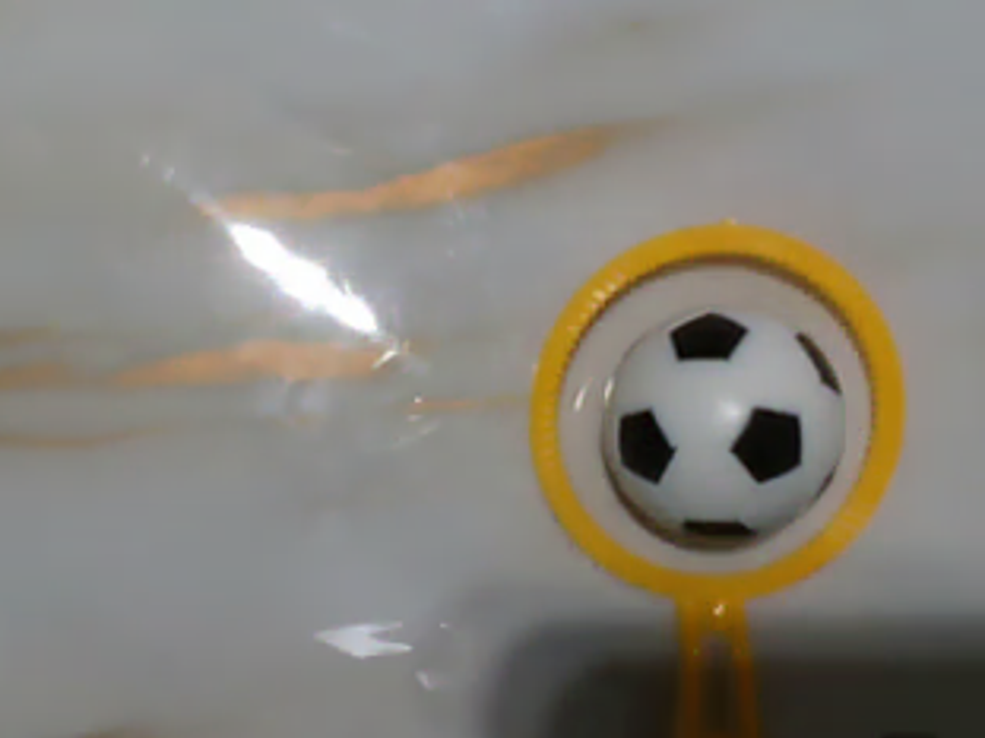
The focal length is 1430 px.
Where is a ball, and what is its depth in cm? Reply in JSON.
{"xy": [723, 429], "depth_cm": 19.6}
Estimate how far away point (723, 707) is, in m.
0.230
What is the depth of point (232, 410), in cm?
22.8
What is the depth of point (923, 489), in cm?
23.2
